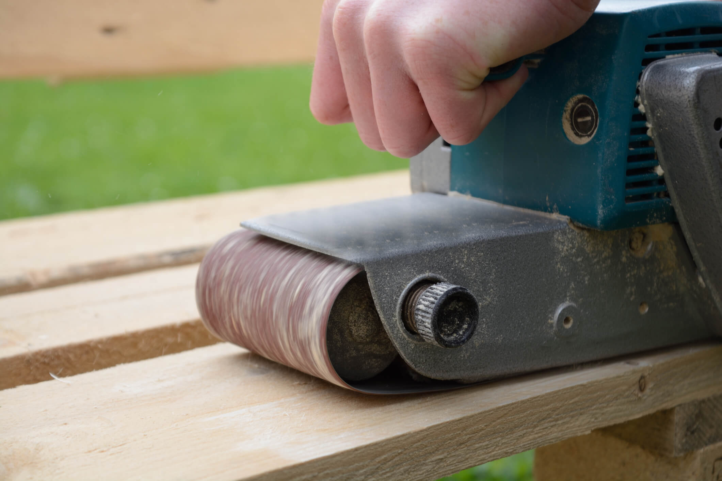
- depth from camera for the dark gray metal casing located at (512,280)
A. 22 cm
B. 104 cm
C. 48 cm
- C. 48 cm
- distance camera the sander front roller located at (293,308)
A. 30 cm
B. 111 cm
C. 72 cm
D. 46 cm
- D. 46 cm
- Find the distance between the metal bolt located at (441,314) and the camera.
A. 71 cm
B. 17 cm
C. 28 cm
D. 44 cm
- D. 44 cm
